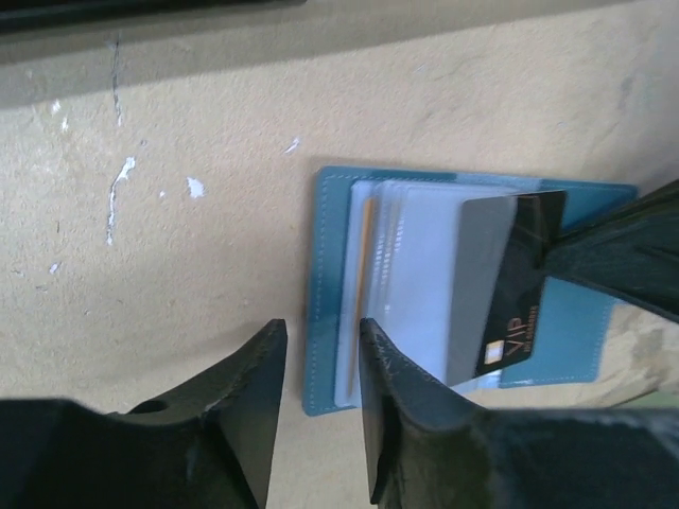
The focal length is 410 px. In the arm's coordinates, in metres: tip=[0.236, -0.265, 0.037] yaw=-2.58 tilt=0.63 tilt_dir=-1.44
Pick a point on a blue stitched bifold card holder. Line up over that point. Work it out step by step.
Blue stitched bifold card holder: pixel (330, 265)
Going straight down, the gripper lands at: (312, 312)
Offset right in the image ≈ 0.007 m
Offset up in the image ≈ 0.019 m
Image right, in the arm's axes = (cos(yaw), sin(yaw)) = (cos(-2.58), sin(-2.58)) = (-0.846, -0.533)
Image up, in the arm's axes = (-sin(yaw), cos(yaw)) = (0.533, -0.846)
Move = offset right × image right + offset up × image up = 0.007 × (-0.846, -0.533) + 0.019 × (0.533, -0.846) = (0.004, -0.020) m
Goal = tip + move = (0.236, -0.265) + (0.004, -0.020) = (0.240, -0.285) m
Length of the move = √(0.004² + (-0.020)²) = 0.02040 m
Lined up before the move (within 0.02 m)? 0.02040 ≥ 0.02, so no
